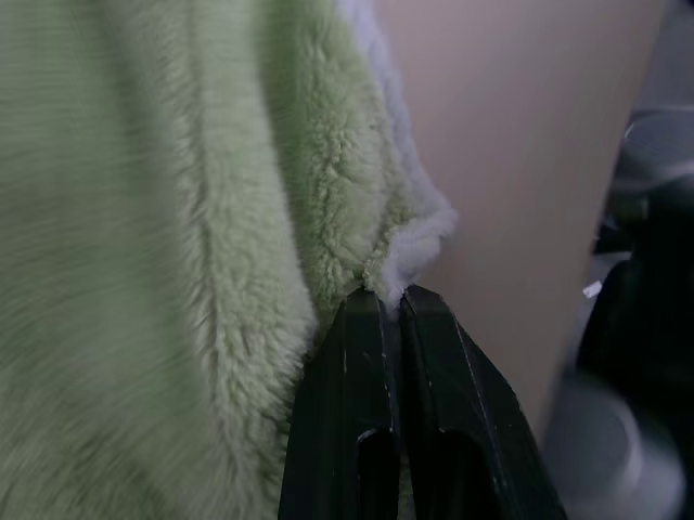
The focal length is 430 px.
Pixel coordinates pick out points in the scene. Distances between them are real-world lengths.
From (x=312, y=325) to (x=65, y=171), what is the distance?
0.06 m

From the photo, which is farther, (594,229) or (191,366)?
(594,229)

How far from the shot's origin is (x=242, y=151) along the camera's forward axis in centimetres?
8.4

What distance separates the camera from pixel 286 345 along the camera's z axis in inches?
3.02

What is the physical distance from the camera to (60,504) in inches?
2.89

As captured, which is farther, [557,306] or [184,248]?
[557,306]

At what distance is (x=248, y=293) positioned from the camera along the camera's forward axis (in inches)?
3.07

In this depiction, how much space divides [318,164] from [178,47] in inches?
1.43

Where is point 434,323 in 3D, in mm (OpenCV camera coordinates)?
(15, 11, 74)

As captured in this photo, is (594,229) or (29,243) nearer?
(29,243)

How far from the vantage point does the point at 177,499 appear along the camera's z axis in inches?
2.87

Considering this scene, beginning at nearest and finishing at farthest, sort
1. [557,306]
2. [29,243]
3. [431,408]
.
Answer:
[431,408], [29,243], [557,306]

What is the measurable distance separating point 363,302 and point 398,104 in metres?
0.05

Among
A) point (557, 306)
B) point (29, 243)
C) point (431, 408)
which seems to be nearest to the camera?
point (431, 408)

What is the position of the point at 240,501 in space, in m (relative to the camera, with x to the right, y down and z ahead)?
(-0.018, 0.040, 0.071)

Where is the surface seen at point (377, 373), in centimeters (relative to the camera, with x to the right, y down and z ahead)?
(0.5, 1.7, 6.6)

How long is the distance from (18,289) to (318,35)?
79mm

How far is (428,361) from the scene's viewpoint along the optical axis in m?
0.07

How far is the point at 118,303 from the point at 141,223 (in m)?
0.02

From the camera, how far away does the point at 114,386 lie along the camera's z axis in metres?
0.08

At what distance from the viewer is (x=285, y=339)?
0.253ft

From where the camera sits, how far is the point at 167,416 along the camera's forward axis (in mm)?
74

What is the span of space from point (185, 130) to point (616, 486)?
0.878 ft
